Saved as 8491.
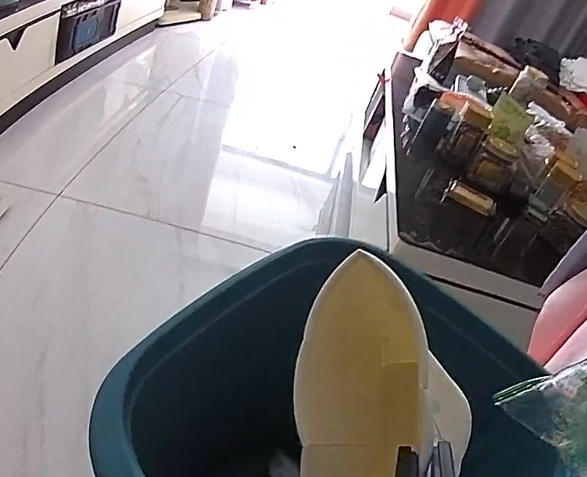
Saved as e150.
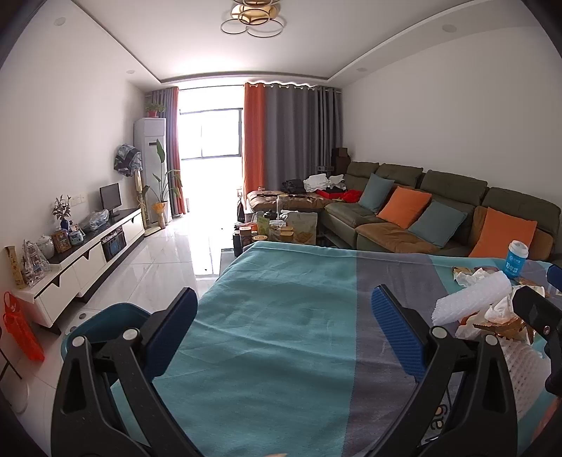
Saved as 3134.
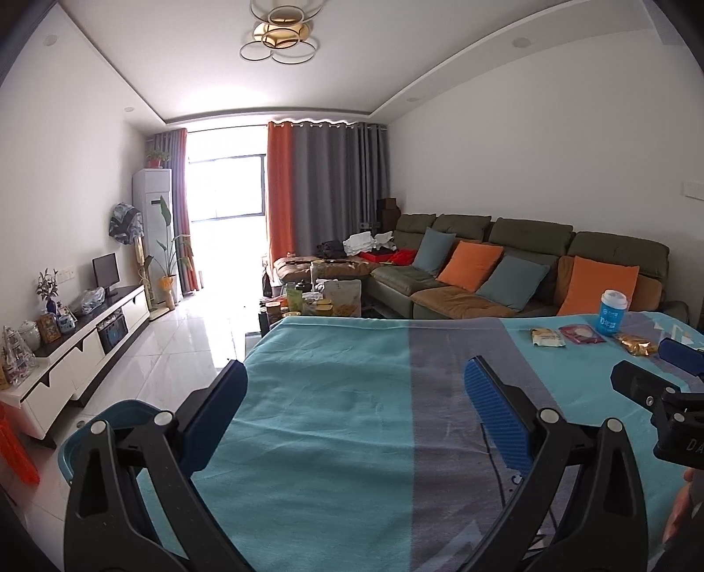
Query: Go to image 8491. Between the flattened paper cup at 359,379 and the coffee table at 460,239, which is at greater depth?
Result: The coffee table
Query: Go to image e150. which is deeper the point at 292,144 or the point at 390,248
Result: The point at 292,144
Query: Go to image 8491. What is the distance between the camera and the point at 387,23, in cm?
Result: 337.8 cm
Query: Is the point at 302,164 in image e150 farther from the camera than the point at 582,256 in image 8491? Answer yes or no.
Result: Yes
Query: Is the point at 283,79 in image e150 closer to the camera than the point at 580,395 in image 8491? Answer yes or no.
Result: No
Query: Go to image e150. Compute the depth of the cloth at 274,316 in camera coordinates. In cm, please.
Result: 24.7 cm
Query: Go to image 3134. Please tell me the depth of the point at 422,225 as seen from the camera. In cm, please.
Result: 265.4 cm
